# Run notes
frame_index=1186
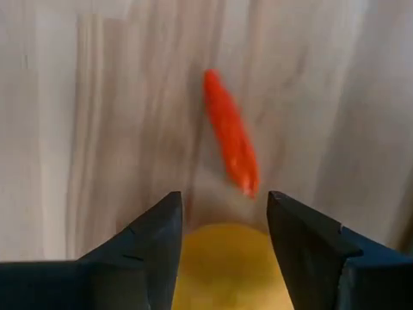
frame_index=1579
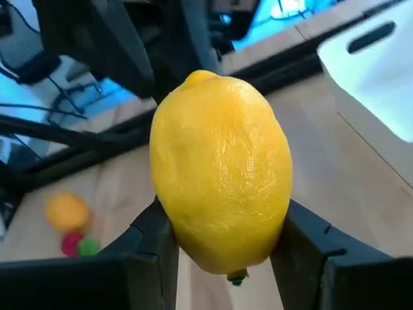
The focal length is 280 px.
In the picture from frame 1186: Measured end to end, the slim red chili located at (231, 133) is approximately 0.060 m.
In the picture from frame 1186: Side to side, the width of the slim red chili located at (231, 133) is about 0.013 m.
